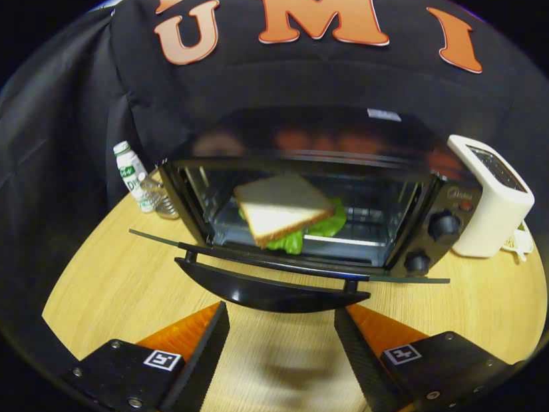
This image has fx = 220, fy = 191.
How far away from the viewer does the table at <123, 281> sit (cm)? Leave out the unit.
29.1

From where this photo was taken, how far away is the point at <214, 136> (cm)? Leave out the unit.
23.1

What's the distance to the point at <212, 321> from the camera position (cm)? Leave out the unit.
11.0

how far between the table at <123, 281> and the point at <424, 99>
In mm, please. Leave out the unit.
836

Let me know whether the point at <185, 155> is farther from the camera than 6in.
yes

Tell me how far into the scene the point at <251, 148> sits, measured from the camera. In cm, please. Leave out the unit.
19.0

